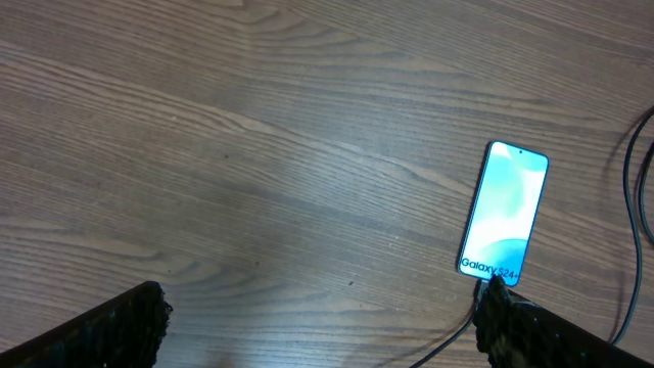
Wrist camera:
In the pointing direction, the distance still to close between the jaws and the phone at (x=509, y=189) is 269 millimetres.
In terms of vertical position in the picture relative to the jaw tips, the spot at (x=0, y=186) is further up.
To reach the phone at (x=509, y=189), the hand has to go right.
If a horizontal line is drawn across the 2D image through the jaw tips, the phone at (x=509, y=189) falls above it.
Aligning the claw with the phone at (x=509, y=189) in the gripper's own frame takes 209 millimetres right and 100 millimetres down.
